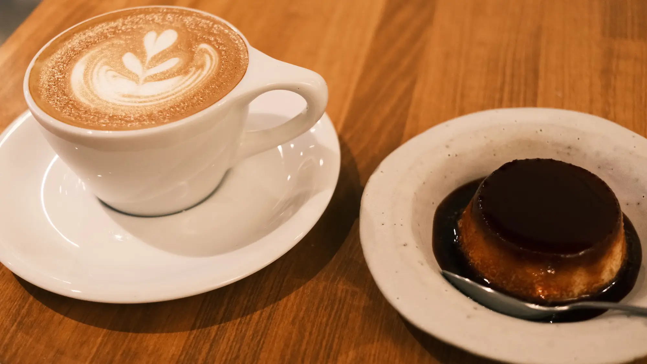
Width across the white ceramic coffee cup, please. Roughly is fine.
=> About 8cm.
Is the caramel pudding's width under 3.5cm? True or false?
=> False.
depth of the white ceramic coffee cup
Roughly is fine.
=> About 27cm.
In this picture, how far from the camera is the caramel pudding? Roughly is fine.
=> About 27cm.
